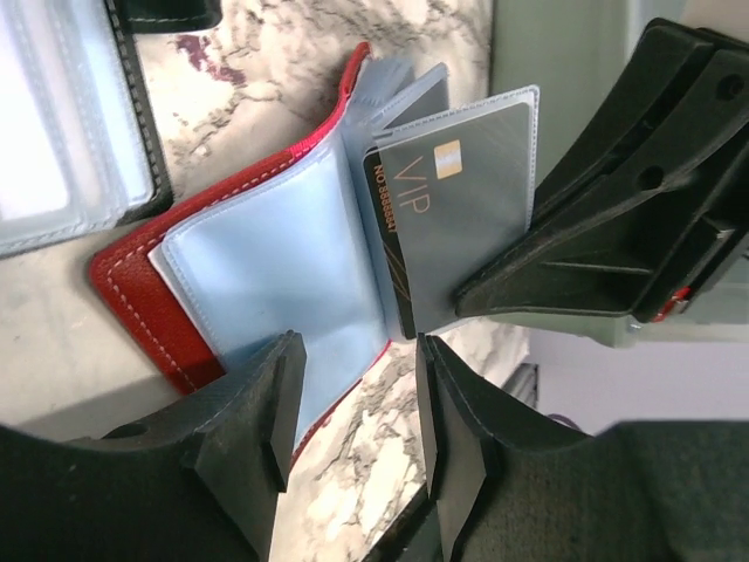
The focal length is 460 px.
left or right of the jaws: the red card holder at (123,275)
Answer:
Left.
